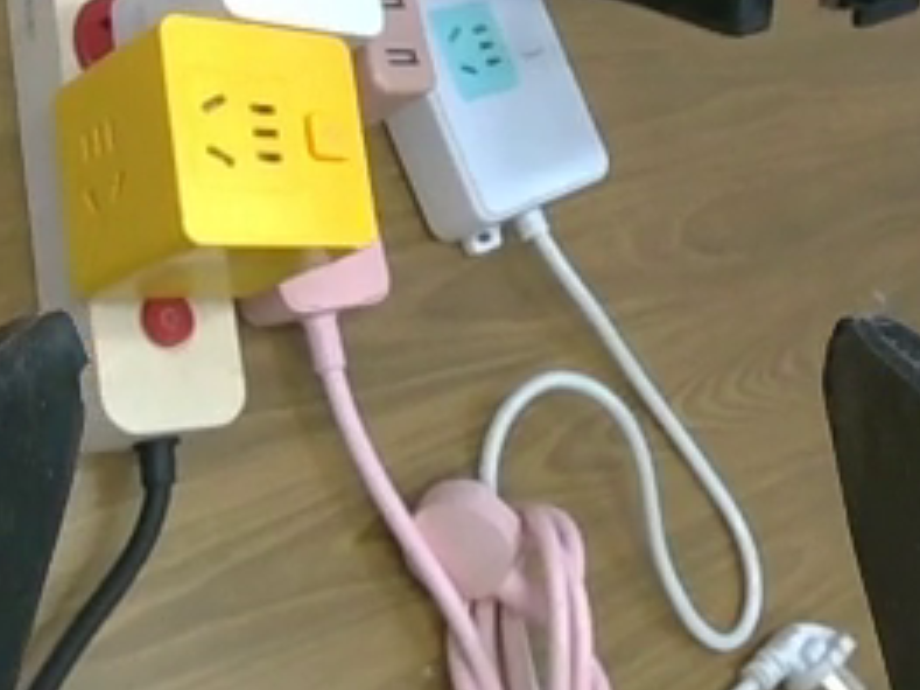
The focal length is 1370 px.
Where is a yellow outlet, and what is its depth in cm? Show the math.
Pixel: (211, 138)
Edge pixels: (62, 165), (362, 143)
Apparent size = √((362 − 62)² + (165 − 143)²) = 301 px
Actual size ≈ 7.8 cm
Distance from the camera = focal length × actual size / apparent size = 1370 × 7.8 / 301 = 35.5 cm
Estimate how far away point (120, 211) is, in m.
0.340
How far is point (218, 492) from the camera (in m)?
0.404
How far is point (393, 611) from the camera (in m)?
0.434
